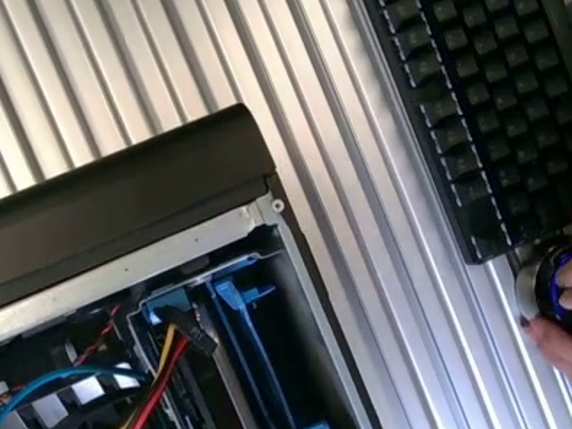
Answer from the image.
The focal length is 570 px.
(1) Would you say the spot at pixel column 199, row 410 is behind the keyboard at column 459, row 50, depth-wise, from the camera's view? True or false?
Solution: false
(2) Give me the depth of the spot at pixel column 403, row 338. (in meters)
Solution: It's roughly 0.410m from the lens.
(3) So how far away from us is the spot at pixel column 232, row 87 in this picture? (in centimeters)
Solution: Around 39.6cm.
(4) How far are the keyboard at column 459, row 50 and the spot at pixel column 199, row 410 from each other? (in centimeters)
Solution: I'd say 29.0cm.
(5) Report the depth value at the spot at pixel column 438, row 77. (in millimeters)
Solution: The camera is 395mm from the spot at pixel column 438, row 77.
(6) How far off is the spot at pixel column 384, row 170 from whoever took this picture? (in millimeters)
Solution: That's 415mm.
